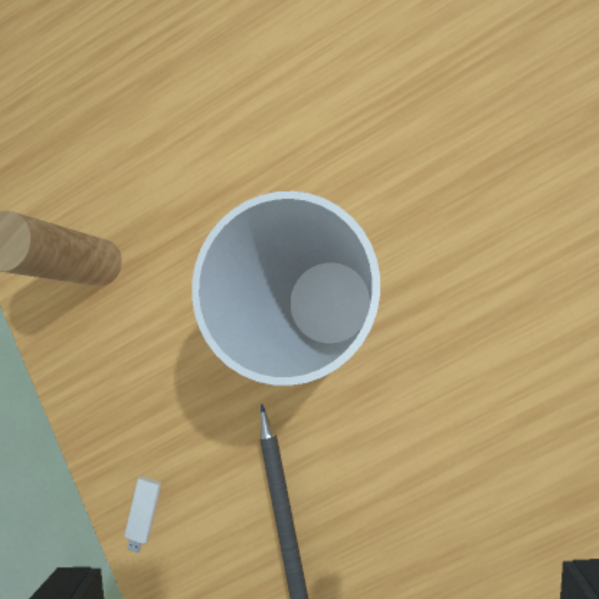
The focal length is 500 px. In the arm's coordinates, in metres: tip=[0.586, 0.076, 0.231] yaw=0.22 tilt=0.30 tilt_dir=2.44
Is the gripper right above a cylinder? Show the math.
Cylinder: at (46, 251)
Where the gripper would land: (388, 430)
Gap right in the image ≈ -0.168 m
Gap up in the image ≈ 0.099 m
Image right, in the arm's axes = (cos(yaw), sin(yaw)) = (cos(0.22), sin(0.22)) = (0.976, 0.218)
Image up, in the arm's axes = (-sin(yaw), cos(yaw)) = (-0.218, 0.976)
Move = gap right · image right + gap up · image up = -0.168 · (0.976, 0.218) + 0.099 · (-0.218, 0.976) = (-0.186, 0.060) m
Goal = tip + move = (0.586, 0.076) + (-0.186, 0.060) = (0.400, 0.136) m
Length of the move = √((-0.186)² + 0.060²) = 0.195 m
Lined up (within 0.02 m)? 0.195 ≥ 0.02, so no
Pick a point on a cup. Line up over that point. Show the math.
Cup: at (285, 288)
Where the gripper would land: (388, 430)
Gap right in the image ≈ -0.056 m
Gap up in the image ≈ 0.081 m
Image right, in the arm's axes = (cos(yaw), sin(yaw)) = (cos(0.22), sin(0.22)) = (0.976, 0.218)
Image up, in the arm's axes = (-sin(yaw), cos(yaw)) = (-0.218, 0.976)
Move = gap right · image right + gap up · image up = -0.056 · (0.976, 0.218) + 0.081 · (-0.218, 0.976) = (-0.072, 0.067) m
Goal = tip + move = (0.586, 0.076) + (-0.072, 0.067) = (0.514, 0.143) m
Length of the move = √((-0.072)² + 0.067²) = 0.098 m
Lined up before moving (within 0.02 m)? 0.098 ≥ 0.02, so no
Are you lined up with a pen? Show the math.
Pen: at (284, 523)
Where the gripper would land: (388, 430)
Gap right in the image ≈ -0.058 m
Gap up in the image ≈ -0.050 m
Image right, in the arm's axes = (cos(yaw), sin(yaw)) = (cos(0.22), sin(0.22)) = (0.976, 0.218)
Image up, in the arm's axes = (-sin(yaw), cos(yaw)) = (-0.218, 0.976)
Move = gap right · image right + gap up · image up = -0.058 · (0.976, 0.218) + (-0.050) · (-0.218, 0.976) = (-0.046, -0.061) m
Goal = tip + move = (0.586, 0.076) + (-0.046, -0.061) = (0.540, 0.015) m
Length of the move = √((-0.046)² + (-0.061)²) = 0.076 m
Lined up (within 0.02 m)? 0.076 ≥ 0.02, so no
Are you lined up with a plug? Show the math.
Plug: at (141, 513)
Where the gripper would land: (388, 430)
Gap right in the image ≈ -0.149 m
Gap up in the image ≈ -0.051 m
Image right, in the arm's axes = (cos(yaw), sin(yaw)) = (cos(0.22), sin(0.22)) = (0.976, 0.218)
Image up, in the arm's axes = (-sin(yaw), cos(yaw)) = (-0.218, 0.976)
Move = gap right · image right + gap up · image up = -0.149 · (0.976, 0.218) + (-0.051) · (-0.218, 0.976) = (-0.134, -0.082) m
Goal = tip + move = (0.586, 0.076) + (-0.134, -0.082) = (0.452, -0.006) m
Length of the move = √((-0.134)² + (-0.082)²) = 0.157 m
Lined up (within 0.02 m)? 0.157 ≥ 0.02, so no
